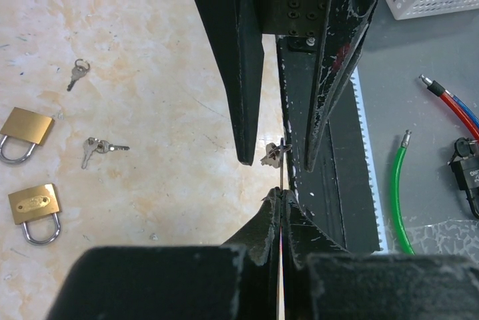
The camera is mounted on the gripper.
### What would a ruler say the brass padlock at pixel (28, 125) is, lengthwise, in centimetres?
5.7

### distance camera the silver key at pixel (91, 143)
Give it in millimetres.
321

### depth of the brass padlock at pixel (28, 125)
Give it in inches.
11.7

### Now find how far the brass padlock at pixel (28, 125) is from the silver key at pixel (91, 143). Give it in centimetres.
5.8

